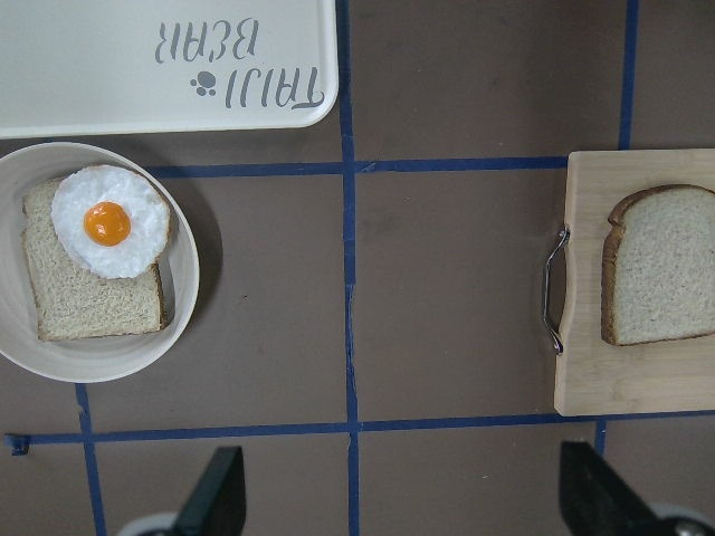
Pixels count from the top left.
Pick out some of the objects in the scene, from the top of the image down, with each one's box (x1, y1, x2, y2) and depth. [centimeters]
1. white tray: [0, 0, 337, 138]; 41.3 cm
2. white bowl: [0, 142, 199, 383]; 45.2 cm
3. wooden cutting board: [554, 150, 715, 415]; 47.3 cm
4. fried egg: [51, 165, 170, 279]; 41.3 cm
5. bread slice: [22, 179, 165, 341]; 43.7 cm
6. bread slice: [601, 185, 715, 345]; 44.4 cm

